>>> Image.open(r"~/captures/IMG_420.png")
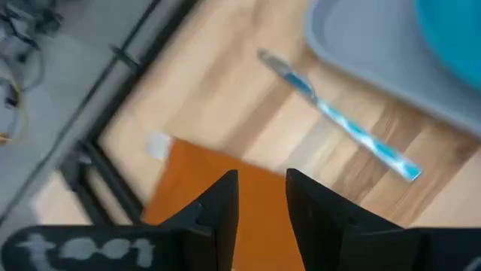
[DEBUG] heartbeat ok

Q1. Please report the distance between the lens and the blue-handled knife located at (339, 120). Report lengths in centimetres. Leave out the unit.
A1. 27.7

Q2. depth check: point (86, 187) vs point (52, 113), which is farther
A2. point (52, 113)

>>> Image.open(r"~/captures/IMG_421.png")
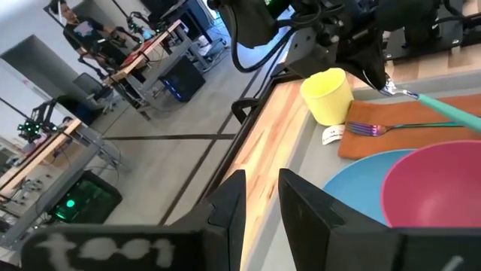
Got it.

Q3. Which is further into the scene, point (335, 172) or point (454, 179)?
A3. point (335, 172)

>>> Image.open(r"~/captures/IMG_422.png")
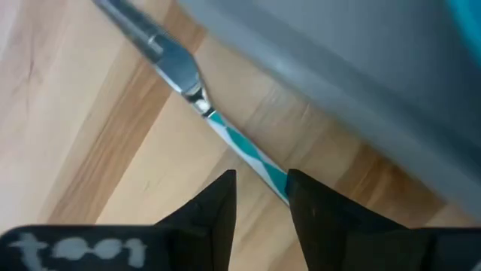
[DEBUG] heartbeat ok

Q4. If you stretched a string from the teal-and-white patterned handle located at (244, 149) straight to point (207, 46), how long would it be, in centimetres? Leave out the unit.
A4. 5.5

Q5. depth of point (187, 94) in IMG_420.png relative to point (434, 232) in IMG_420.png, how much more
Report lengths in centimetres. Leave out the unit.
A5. 33.6

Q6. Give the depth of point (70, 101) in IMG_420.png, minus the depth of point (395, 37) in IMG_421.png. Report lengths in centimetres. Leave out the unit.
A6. 140.3

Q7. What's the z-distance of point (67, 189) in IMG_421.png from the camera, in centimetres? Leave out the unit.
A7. 240.6

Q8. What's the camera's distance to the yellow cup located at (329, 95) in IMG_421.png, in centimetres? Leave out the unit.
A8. 43.7

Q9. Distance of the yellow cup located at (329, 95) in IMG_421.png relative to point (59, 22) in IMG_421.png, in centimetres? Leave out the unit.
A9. 405.9

